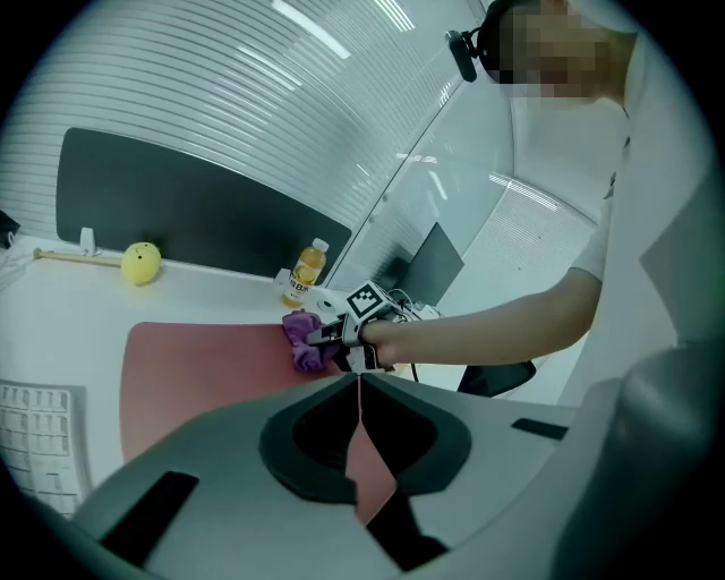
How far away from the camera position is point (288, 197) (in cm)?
36.4

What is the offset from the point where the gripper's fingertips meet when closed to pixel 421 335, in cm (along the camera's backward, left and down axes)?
(-13.2, -8.6, 1.3)

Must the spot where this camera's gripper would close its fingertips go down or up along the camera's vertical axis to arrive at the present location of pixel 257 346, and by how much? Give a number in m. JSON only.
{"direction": "down", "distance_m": 0.050}

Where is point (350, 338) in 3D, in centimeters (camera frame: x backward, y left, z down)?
(-27.7, 1.3, 7.8)

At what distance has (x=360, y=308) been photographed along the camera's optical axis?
0.291 metres

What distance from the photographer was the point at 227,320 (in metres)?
0.289

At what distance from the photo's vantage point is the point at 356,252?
0.657 m

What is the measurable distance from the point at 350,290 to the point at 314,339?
0.467 metres

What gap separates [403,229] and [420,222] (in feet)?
0.399

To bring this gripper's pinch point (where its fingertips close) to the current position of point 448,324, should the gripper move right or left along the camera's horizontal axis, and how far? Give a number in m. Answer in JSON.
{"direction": "right", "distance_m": 0.121}

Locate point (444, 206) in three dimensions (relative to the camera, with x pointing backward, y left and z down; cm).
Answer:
(-81.9, -46.7, -46.0)

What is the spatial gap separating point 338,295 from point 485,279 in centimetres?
135.5

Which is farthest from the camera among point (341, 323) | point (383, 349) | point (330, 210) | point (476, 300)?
point (476, 300)

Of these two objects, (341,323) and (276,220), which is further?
(276,220)

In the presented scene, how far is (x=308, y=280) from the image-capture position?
16.59 inches

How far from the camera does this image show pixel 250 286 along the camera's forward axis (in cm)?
41.4

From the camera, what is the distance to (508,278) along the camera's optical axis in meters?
1.183

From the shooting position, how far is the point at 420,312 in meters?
1.169

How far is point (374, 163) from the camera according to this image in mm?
464

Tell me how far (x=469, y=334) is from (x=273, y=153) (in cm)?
52.0

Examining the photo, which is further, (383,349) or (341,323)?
(341,323)

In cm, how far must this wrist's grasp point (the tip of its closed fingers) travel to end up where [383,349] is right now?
17.1

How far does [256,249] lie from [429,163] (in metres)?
0.716

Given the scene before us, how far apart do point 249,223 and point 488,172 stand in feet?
4.678

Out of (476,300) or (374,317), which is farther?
(476,300)

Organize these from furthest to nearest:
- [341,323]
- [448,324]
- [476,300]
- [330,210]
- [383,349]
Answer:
[476,300], [330,210], [341,323], [383,349], [448,324]

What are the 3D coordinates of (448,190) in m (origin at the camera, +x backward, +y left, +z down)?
(-0.752, -0.462, -0.520)
